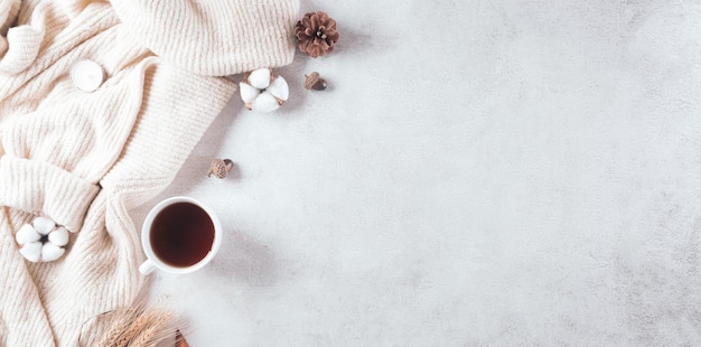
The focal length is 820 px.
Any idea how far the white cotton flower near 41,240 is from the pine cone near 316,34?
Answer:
0.383m
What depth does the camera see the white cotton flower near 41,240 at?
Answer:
0.906m
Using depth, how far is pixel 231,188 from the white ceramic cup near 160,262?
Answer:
0.122m
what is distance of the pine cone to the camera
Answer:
0.923m
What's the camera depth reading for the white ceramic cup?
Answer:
0.884m
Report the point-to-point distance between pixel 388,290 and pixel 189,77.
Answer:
0.333m
